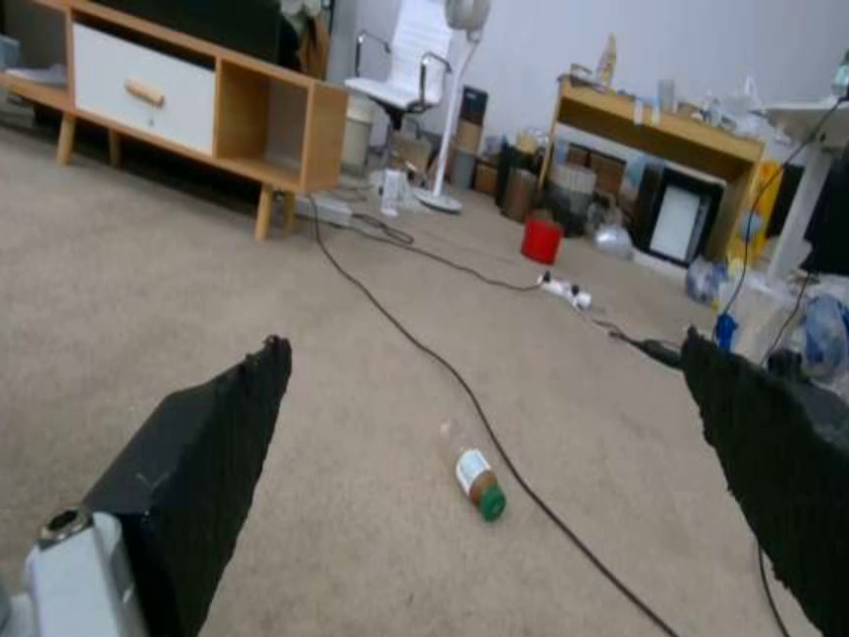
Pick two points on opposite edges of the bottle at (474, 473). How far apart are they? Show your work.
Real span ≈ 16.5 cm
Edge pixels: (444, 423), (499, 516)
Apparent span = sqrt((499 - 444)^2 + (516 - 423)^2) = 108 px
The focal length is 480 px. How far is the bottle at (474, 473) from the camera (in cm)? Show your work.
Distance from the camera = focal length * real span / apparent span = 480 * 16.5 / 108 = 73.3 cm
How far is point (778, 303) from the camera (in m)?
1.521
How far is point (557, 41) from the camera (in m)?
3.891
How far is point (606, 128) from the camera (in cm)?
337.8
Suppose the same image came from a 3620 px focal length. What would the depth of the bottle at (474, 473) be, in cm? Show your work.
Distance from the camera = focal length * real span / apparent span = 3620 * 16.5 / 108 = 553.1 cm
